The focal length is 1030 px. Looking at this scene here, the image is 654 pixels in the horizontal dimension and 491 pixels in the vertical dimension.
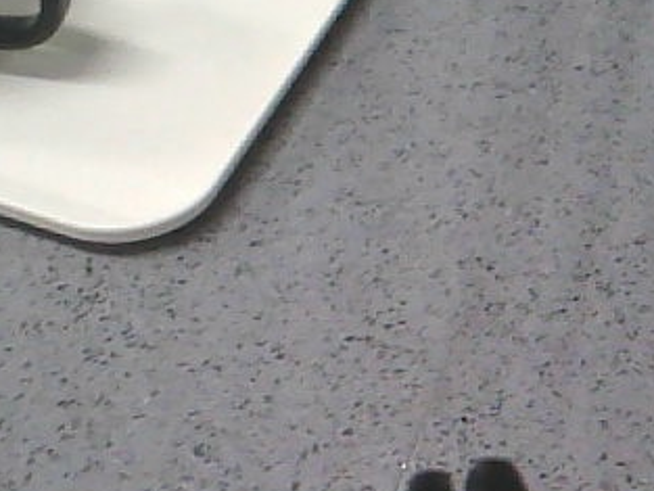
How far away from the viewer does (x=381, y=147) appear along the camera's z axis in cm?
38.5

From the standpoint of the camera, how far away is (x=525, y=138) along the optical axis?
392 millimetres

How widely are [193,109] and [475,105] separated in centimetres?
10.8

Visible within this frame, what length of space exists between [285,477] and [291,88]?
171mm

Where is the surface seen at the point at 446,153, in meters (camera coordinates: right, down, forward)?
(0.045, -0.035, 0.384)

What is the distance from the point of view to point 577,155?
0.386m

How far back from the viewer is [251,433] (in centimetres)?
30.0

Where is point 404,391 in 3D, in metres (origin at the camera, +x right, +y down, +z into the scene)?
(0.023, 0.044, 0.310)

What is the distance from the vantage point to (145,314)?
328 millimetres

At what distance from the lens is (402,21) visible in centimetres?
44.0

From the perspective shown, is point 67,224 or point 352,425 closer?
point 352,425

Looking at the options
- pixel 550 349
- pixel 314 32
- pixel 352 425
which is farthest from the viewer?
pixel 314 32

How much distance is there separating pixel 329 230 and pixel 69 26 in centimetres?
14.6

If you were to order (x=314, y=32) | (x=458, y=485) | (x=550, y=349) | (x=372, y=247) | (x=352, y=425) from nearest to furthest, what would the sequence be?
(x=458, y=485), (x=352, y=425), (x=550, y=349), (x=372, y=247), (x=314, y=32)

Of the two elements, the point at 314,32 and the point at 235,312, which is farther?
the point at 314,32

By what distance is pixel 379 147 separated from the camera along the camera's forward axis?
38.5 centimetres

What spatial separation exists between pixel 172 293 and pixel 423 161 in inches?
4.19

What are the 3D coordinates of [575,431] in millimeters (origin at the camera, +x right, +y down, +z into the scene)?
(74, 56, 302)

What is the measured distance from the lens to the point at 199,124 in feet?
1.269

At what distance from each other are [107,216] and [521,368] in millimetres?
145

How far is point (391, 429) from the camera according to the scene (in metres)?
0.301

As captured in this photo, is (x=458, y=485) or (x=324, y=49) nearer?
(x=458, y=485)

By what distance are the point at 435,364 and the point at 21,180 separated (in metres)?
0.154
